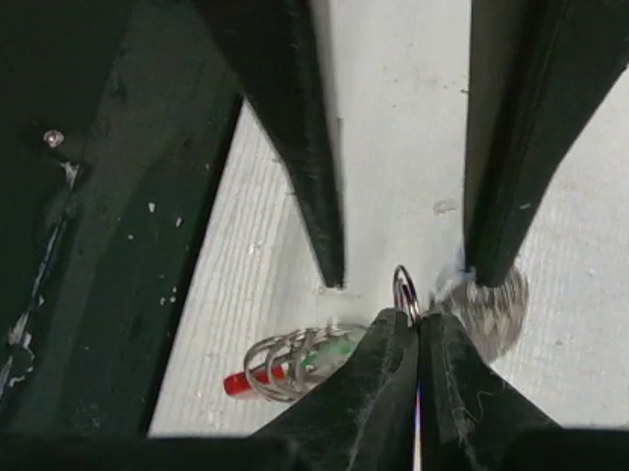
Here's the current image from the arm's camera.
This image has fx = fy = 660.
Input: Need to know the nearer one: the spot at [502, 182] or the spot at [118, 177].
Output: Should be the spot at [502, 182].
Input: Need to know if the spot at [38, 382] is further from the camera than the spot at [379, 439]. Reply YES or NO.
Output: YES
Input: How far is the spot at [379, 439] away from the spot at [361, 138]? Roughly is fine.
Output: Approximately 26 centimeters.
Input: Say how far the spot at [299, 227] is from the spot at [502, 182]. Roughly is fine.
Output: About 20 centimeters apart.
Input: How far is the spot at [299, 227] from me, looking through this camera? Roughly is fine.
Output: About 32 centimeters.
Input: in the picture how much farther away the spot at [361, 138] is than the spot at [511, 252]
Roughly is fine.
Output: Looks like 19 centimeters.
Input: distance the spot at [511, 252] and the spot at [118, 177]
Roughly is fine.
Output: Roughly 24 centimeters in a straight line.
